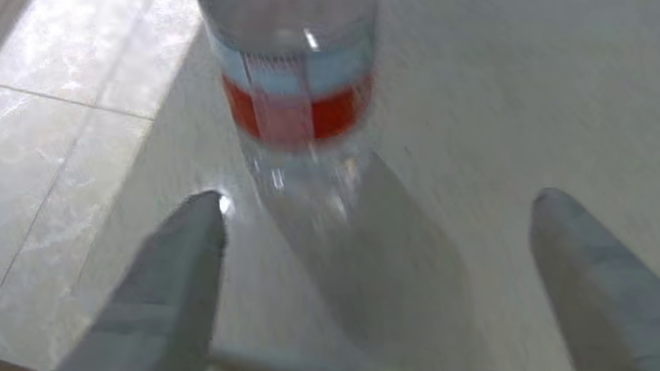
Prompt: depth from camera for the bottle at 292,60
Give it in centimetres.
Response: Maybe 21.5 centimetres.

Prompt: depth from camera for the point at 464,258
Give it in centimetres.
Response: 30.2 centimetres or so.

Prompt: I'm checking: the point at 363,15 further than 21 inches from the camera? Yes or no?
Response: no

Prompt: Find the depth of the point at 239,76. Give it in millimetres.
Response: 228 millimetres.

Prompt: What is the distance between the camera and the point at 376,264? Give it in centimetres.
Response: 30.4 centimetres.

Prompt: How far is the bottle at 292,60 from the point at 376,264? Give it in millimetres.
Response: Roughly 129 millimetres.

